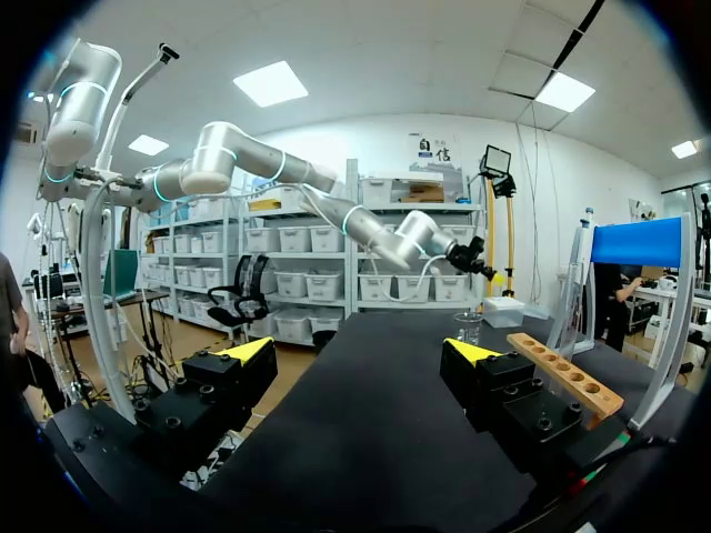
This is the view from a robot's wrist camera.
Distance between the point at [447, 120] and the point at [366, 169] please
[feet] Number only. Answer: 4
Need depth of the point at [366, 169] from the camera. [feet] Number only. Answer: 8
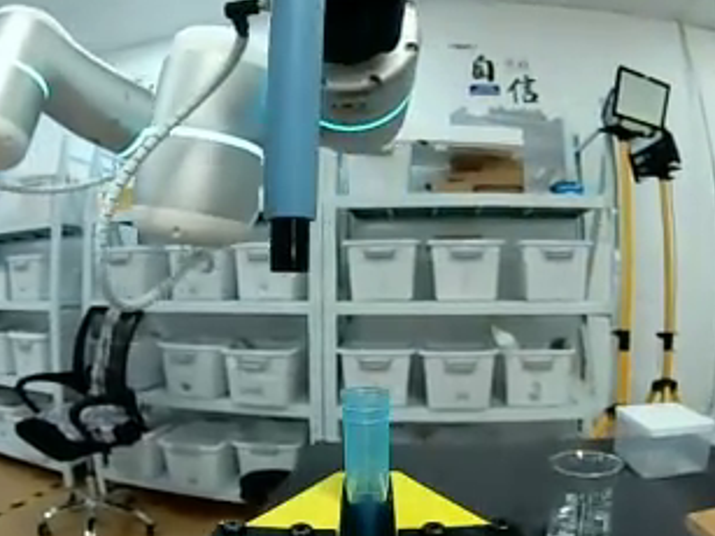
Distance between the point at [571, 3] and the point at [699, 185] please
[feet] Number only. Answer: 4
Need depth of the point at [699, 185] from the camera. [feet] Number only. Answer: 7
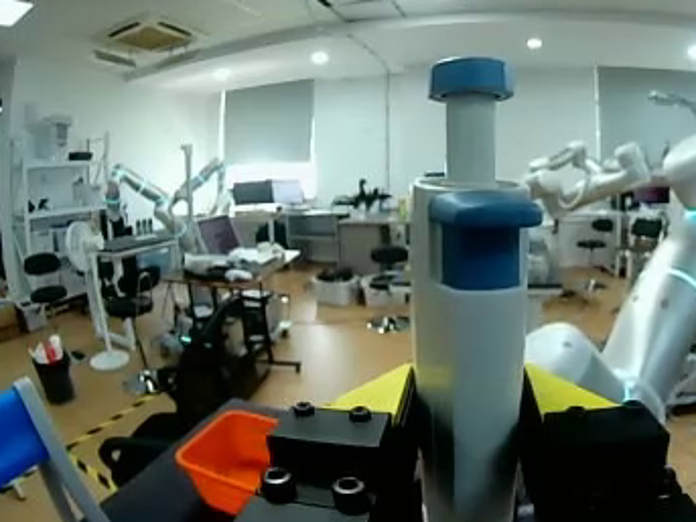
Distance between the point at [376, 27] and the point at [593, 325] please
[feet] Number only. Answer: 10
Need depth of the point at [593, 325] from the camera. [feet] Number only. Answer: 9
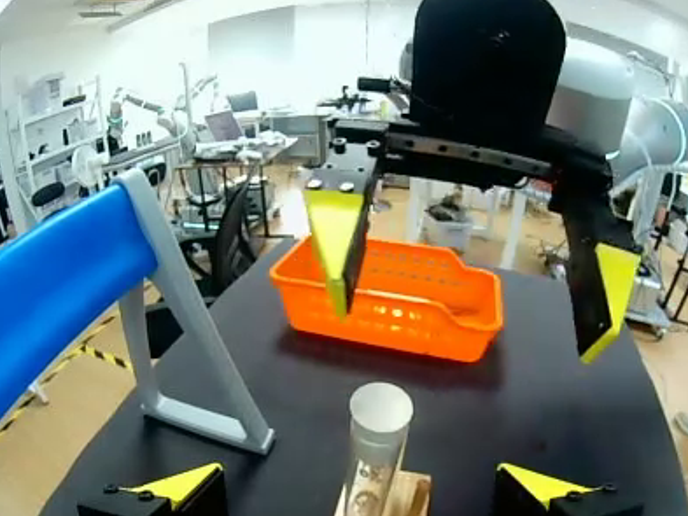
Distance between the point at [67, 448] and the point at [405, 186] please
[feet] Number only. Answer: 12
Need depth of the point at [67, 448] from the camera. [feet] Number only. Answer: 4
